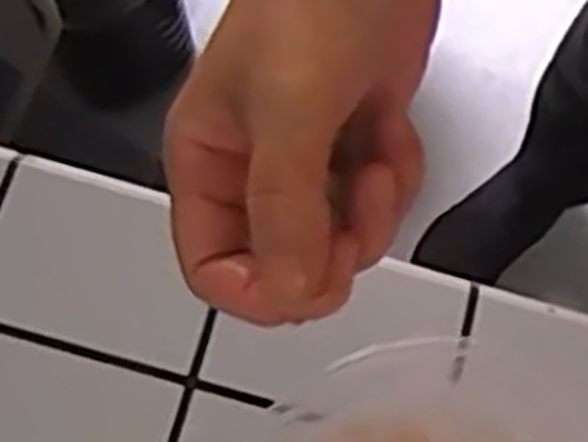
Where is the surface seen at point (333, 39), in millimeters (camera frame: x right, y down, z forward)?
(11, -48, 290)

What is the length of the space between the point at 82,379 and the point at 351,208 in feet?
0.54

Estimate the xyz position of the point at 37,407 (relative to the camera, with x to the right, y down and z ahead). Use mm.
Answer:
(-97, 70, 430)

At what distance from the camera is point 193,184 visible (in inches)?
12.42

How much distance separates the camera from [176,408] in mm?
430

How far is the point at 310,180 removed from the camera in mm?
288

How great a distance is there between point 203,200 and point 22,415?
0.514 ft

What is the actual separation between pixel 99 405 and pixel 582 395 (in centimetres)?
18.5

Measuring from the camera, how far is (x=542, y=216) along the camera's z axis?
1068 millimetres

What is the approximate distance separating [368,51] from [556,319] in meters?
0.18

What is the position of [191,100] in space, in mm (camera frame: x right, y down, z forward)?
(-29, -34, 311)

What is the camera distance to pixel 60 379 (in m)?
0.43

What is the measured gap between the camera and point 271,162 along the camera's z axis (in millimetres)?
286

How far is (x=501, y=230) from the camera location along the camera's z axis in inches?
41.95

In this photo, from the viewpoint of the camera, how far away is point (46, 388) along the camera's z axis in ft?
1.42

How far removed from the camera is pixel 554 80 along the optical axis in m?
0.91
